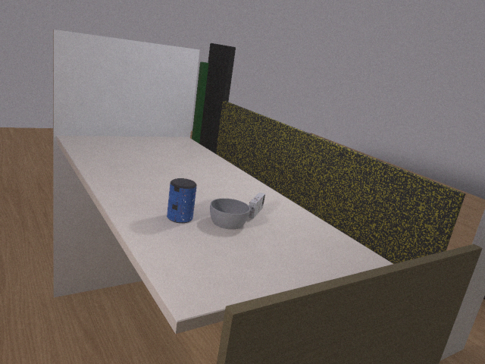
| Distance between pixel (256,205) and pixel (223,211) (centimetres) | 10.3 centimeters |
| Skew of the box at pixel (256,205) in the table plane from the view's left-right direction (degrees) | 71° |
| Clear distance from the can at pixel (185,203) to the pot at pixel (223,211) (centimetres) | 4.4 centimeters |
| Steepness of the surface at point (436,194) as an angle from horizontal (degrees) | 90° |
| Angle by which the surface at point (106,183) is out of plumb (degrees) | 90° |
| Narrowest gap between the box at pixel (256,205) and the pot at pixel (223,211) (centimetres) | 2.4 centimeters |
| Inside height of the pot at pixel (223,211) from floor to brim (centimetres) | 5.0 centimeters |
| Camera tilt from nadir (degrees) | 72° |
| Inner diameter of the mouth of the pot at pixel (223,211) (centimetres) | 11.1 centimeters |
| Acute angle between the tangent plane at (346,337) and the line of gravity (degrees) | 0° |
